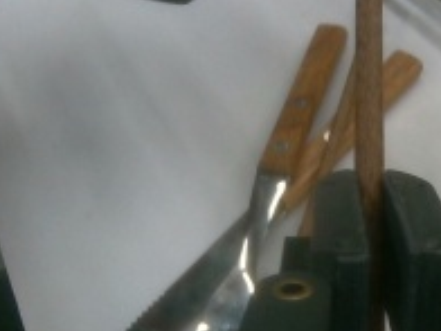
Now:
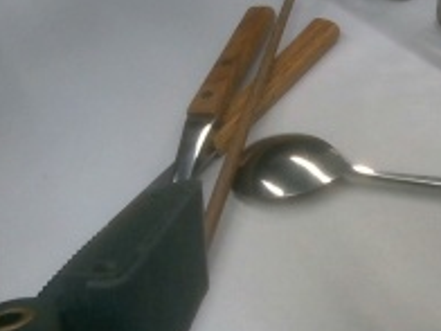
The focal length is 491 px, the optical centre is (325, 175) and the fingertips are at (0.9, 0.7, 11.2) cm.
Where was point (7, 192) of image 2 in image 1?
[48, 229]
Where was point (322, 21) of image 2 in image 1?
[404, 55]
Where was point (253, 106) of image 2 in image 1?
[330, 159]
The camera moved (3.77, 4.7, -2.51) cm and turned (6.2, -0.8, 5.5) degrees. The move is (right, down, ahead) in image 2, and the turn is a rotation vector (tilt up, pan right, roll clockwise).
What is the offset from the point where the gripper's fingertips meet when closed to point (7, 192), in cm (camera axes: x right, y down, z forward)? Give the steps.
In image 1: (48, 229)
Lens distortion: small
Corrected for the turn = (48, 229) rotated by (-6.2, 0.8, -5.5) degrees = (60, 309)
Parallax in y = 309 - 192 = 117 px
Pixels from centre = 309 - 175 = 134 px
Depth = (focal length · move down - pixels from centre · move ahead) / parallax = (491 · 4.7 - 134 · (-2.51)) / 117 = (2307.7 - (-336.34)) / 117 = 2644.04 / 117 = 22.6 cm
Right of the camera ≈ -14.8 cm
Down from the camera ≈ 0.8 cm
From the fingertips = (right, down, depth) - fingertips = (-14.8, 0.8, 22.6) - (0.9, 0.7, 11.2) = (-15.7, 0.1, 11.4) cm
If I closed now, would that point be between the fingertips? no
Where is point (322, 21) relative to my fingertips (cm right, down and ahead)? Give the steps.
In image 1: (404, 55)
Lens distortion: small
Corrected for the turn = (404, 55) rotated by (-6.2, 0.8, -5.5) degrees = (400, 103)
Parallax in y = 103 - 21 = 82 px
Pixels from centre = 103 - 175 = -72 px
Depth = (focal length · move down - pixels from centre · move ahead) / parallax = (491 · 4.7 - (-72) · (-2.51)) / 82 = (2307.7 - 180.72) / 82 = 2126.98 / 82 = 25.9 cm
Right of the camera = (x - centre x) · depth / focal length = (322 - 325) · 25.9 / 491 = -0.2 cm
Down from the camera = (y - centre y) · depth / focal length = (21 - 175) · 25.9 / 491 = -8.1 cm
From the fingertips = (right, down, depth) - fingertips = (-0.2, -8.1, 25.9) - (0.9, 0.7, 11.2) = (-1.1, -8.8, 14.7) cm
If I closed now, would that point be between the fingertips? no
